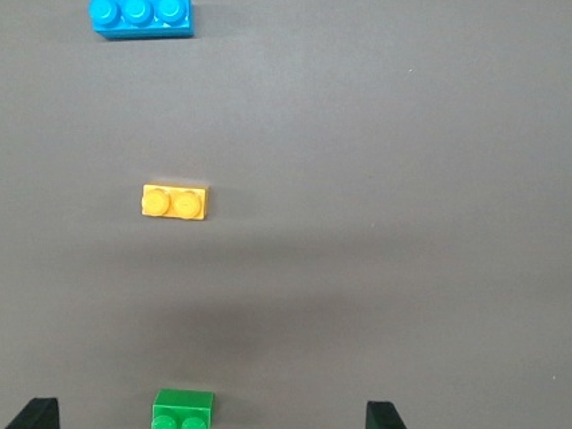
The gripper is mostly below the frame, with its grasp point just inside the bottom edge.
To point right at the yellow block, I need to shift 58 mm left and 44 mm up.
Projected onto the approach axis, the distance from the fingertips to the yellow block comes to 360 mm.
